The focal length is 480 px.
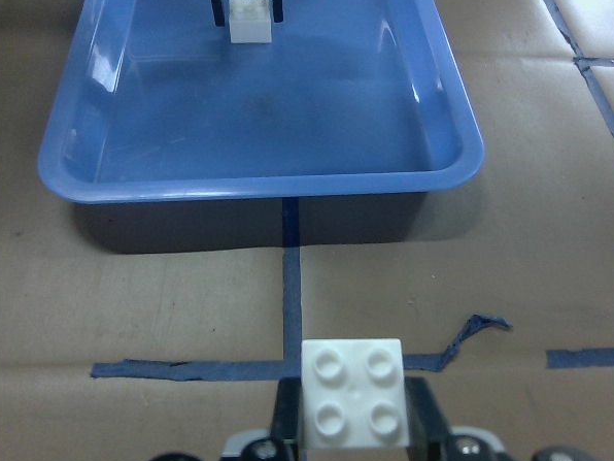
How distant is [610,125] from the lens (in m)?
0.346

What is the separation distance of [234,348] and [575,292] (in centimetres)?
19.5

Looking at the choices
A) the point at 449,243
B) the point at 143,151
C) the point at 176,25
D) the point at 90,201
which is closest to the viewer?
the point at 90,201

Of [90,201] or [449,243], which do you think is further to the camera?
[449,243]

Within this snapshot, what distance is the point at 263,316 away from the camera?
10.32 inches

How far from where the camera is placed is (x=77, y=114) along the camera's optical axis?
303 millimetres

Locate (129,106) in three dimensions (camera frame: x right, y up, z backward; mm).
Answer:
(-127, 88, -346)

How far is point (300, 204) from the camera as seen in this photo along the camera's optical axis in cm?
30.2

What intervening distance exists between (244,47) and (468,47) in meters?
0.181

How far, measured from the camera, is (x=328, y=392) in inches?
5.72

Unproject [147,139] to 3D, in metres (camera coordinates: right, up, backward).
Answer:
(-0.108, 0.062, -0.329)

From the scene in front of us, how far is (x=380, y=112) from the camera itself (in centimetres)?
34.7

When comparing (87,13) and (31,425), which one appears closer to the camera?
(31,425)

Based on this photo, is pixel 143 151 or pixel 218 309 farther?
pixel 143 151

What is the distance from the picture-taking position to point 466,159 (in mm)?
280

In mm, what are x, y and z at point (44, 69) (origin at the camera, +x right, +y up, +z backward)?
(-198, 122, -367)

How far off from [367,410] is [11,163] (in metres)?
0.290

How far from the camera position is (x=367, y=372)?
0.483 feet

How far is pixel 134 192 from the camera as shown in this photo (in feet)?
0.864

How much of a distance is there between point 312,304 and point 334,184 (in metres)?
0.068

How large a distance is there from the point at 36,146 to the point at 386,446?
301mm

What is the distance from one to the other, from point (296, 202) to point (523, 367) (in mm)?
160

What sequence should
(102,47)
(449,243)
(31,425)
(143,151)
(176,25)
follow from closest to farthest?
(31,425), (449,243), (143,151), (102,47), (176,25)
